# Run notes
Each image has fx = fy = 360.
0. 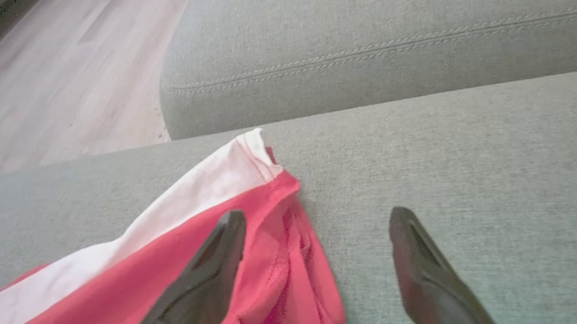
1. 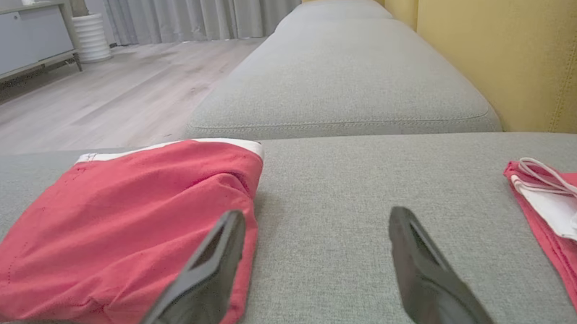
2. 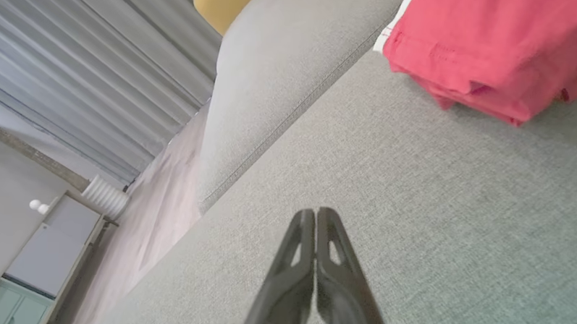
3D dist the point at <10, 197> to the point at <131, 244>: 1.29 m
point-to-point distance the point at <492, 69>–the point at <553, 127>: 0.05 m
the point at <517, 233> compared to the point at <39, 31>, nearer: the point at <517, 233>
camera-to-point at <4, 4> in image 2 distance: 3.26 m
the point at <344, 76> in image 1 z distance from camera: 0.68 m
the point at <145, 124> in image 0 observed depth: 1.02 m
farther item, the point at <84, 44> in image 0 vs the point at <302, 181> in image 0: the point at <84, 44> in image 0
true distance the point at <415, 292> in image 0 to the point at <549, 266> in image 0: 0.09 m
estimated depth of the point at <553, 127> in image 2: 0.16 m
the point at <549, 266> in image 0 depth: 0.13 m
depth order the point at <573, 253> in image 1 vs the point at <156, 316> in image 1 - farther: the point at <573, 253> in image 1
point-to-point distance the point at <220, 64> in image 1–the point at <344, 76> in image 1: 2.11 m
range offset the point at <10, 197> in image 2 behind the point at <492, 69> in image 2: 2.71 m
